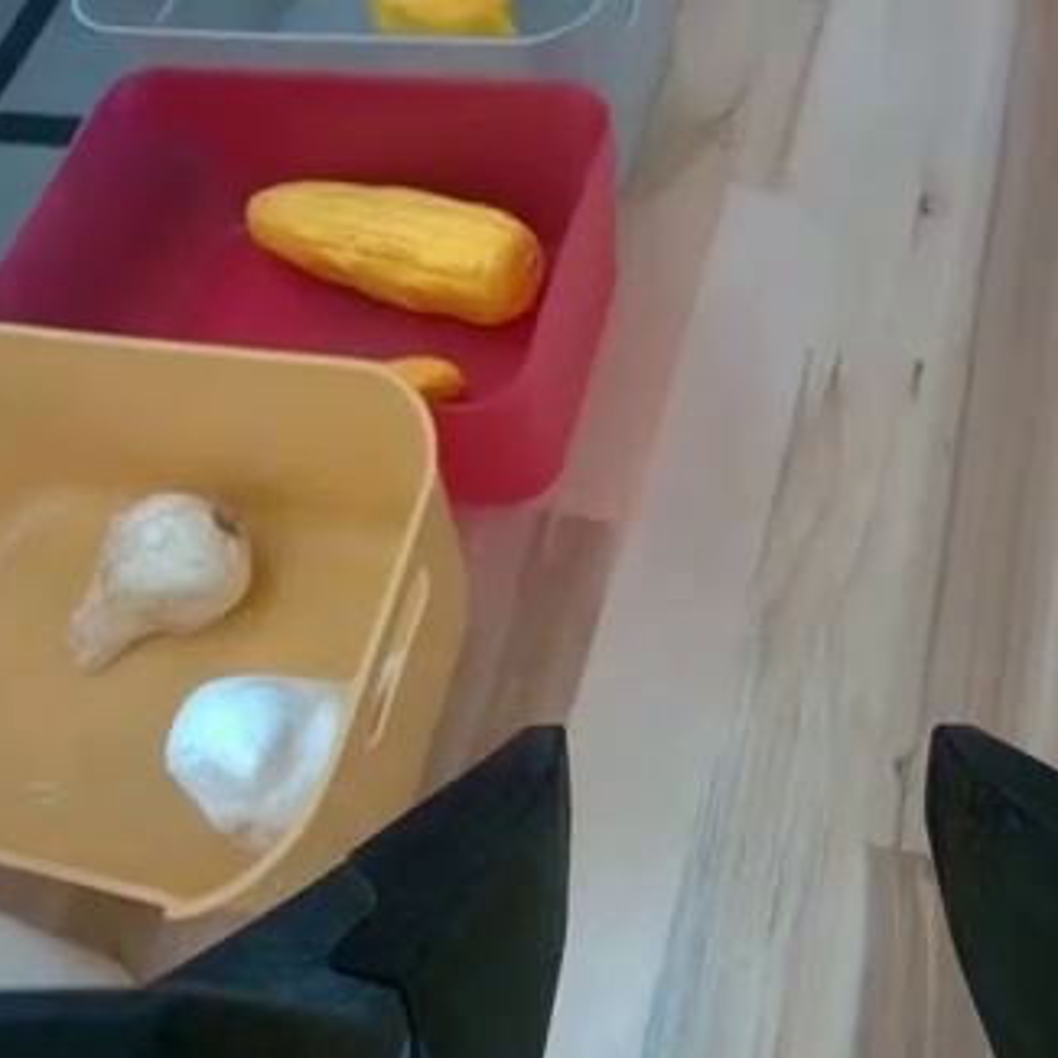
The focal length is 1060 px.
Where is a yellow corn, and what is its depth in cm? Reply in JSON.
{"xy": [434, 255], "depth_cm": 35.1}
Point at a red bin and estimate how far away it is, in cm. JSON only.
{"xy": [138, 262], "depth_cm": 38.8}
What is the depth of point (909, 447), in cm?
33.9
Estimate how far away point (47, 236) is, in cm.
34.4
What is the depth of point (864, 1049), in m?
0.27
